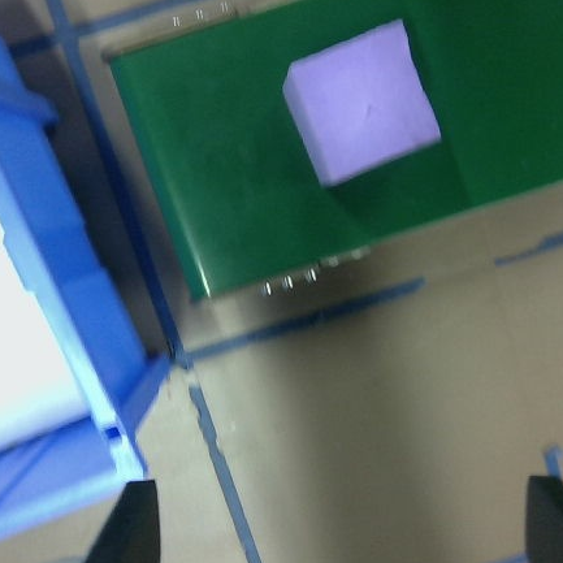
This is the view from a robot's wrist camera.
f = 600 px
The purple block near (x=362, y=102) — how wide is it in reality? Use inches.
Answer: 2.8
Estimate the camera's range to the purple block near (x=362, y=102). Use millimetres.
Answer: 325
